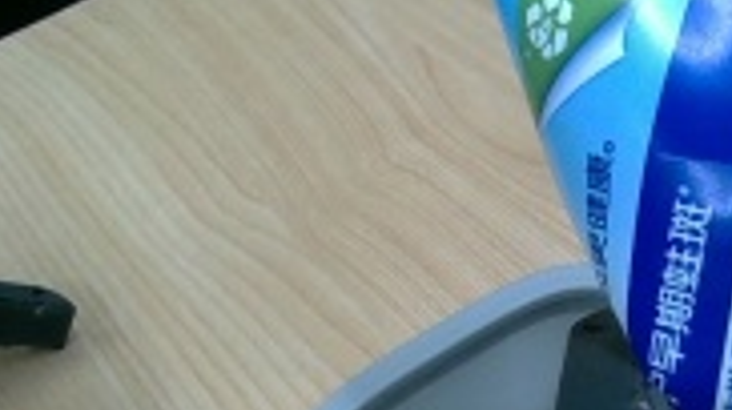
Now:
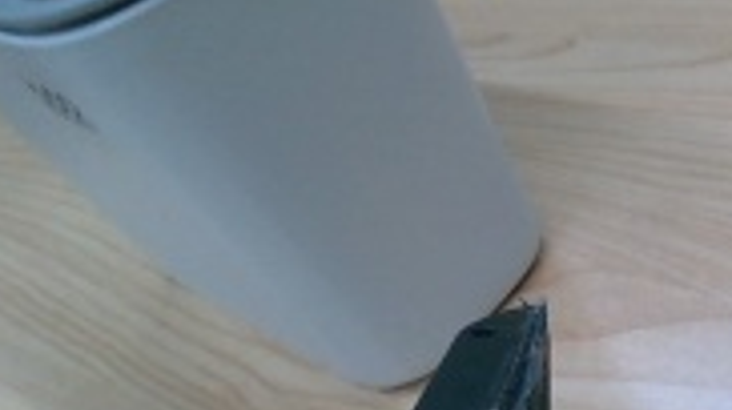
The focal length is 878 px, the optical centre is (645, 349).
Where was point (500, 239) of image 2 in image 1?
out of view
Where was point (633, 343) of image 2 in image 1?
out of view
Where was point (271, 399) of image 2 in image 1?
out of view
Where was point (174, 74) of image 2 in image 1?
out of view
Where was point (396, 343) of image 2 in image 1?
out of view
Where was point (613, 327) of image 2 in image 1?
out of view
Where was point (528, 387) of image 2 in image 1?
on the gripper
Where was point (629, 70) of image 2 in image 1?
out of view
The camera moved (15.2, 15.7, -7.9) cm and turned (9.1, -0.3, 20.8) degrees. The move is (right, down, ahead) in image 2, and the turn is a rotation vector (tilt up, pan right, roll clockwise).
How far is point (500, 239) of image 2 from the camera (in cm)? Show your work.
Same point in image 1: out of view, so can't triangulate
Depth: about 22.5 cm
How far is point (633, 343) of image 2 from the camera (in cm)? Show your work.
Same point in image 1: out of view, so can't triangulate
Depth: about 21.7 cm
